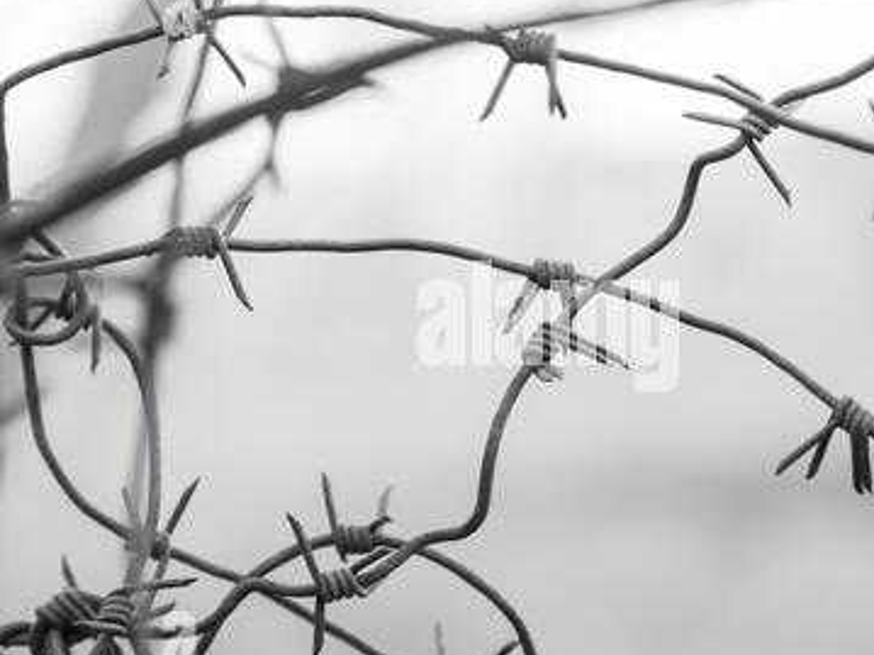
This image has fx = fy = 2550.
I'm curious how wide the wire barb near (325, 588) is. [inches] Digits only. 0.4
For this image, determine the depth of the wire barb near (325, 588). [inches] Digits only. 25.6
